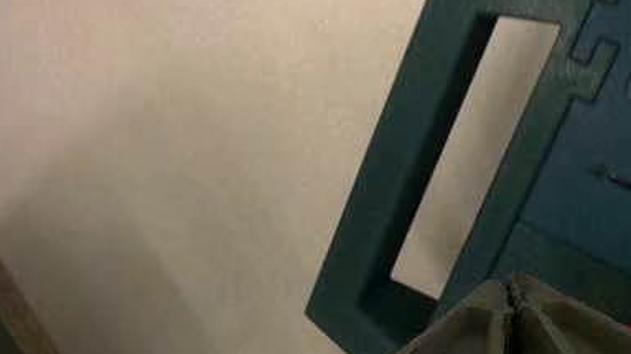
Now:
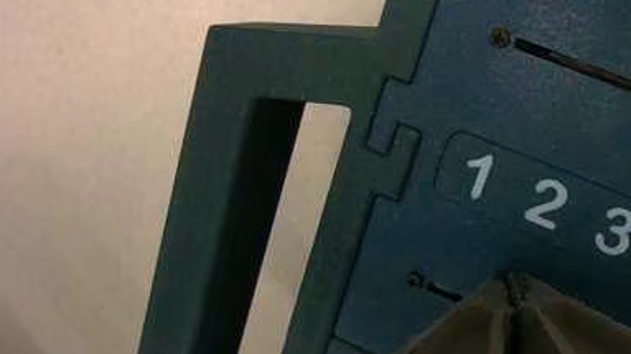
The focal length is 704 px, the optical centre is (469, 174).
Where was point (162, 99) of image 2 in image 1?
[318, 47]
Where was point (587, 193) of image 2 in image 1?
out of view
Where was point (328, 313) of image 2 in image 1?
[517, 199]
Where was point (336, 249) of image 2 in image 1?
[532, 143]
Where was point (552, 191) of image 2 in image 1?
out of view
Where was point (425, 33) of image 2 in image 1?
out of view
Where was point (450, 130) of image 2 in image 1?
out of view
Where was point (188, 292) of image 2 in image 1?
[392, 179]
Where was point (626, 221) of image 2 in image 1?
out of view
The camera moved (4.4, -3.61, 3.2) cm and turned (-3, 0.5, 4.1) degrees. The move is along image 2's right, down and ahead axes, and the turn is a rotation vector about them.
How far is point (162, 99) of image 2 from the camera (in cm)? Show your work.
In image 1: (318, 47)
Lens distortion: small
Corrected for the turn = (318, 47) rotated by (3, -0.5, -4.1) degrees = (300, 20)
Shift in x = 300 - 162 = 138 px
Pixels from centre = 300 - 469 = -169 px
Depth = (focal length · move right - pixels from centre · move ahead) / shift = (704 · 4.4 - (-169) · 3.2) / 138 = (3097.6 - (-540.8)) / 138 = 3638.4 / 138 = 26.4 cm
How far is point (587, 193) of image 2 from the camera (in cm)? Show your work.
In image 1: out of view, so can't triangulate
Depth by eye ≈ 14.0 cm
